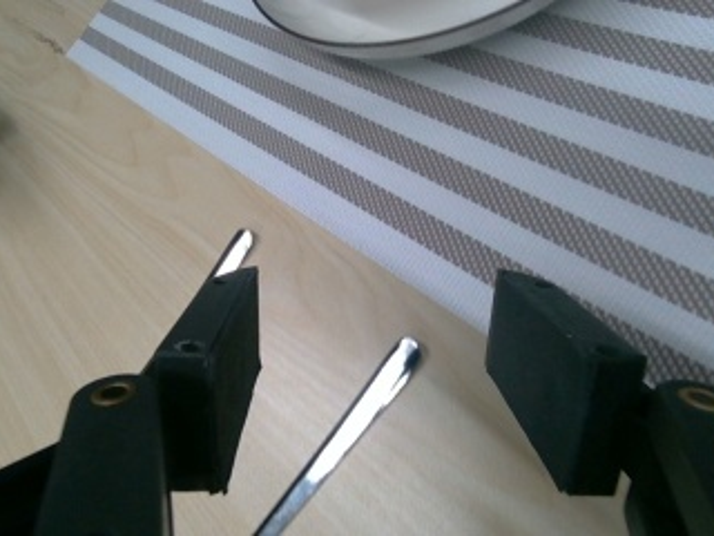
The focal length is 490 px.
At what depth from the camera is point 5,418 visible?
8.97 inches

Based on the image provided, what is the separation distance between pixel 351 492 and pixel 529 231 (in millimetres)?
104

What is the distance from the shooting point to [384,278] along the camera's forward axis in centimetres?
17.8

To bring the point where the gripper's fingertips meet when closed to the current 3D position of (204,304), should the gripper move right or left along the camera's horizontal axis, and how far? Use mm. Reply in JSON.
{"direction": "left", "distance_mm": 29}

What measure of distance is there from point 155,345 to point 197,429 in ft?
0.499

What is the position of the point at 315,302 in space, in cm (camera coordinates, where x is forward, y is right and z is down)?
(18.6, -1.6, 1.3)

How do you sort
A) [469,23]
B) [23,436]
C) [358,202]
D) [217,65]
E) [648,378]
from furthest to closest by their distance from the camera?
[217,65] → [23,436] → [358,202] → [469,23] → [648,378]

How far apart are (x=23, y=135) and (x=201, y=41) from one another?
0.478 feet

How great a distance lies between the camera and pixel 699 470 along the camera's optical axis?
0.185 ft

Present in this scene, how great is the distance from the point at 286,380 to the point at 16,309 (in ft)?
0.577

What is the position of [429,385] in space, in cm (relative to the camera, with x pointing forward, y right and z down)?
(16.0, 2.3, 3.8)

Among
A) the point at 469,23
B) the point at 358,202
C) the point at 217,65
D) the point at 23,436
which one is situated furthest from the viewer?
the point at 217,65

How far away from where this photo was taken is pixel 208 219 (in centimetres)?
22.0

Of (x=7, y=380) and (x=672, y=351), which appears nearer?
(x=672, y=351)

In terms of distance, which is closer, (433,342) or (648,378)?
(648,378)

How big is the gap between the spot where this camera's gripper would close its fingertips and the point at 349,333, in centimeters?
6.7

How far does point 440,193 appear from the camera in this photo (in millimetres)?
181

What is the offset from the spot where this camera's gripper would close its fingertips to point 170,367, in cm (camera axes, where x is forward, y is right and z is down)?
(-4.4, -2.9, 0.8)

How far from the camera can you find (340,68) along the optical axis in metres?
0.219

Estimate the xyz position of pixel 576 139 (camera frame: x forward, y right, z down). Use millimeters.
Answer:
(169, 74, -44)

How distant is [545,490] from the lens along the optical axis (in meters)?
0.140

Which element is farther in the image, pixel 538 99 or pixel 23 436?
pixel 23 436

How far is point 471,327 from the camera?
0.161 m

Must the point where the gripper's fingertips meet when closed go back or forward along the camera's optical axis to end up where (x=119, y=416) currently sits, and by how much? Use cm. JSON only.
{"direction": "back", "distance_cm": 5.3}

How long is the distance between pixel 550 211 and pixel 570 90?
1.84 inches

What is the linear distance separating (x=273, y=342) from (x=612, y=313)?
116 mm

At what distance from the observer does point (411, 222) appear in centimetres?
18.2
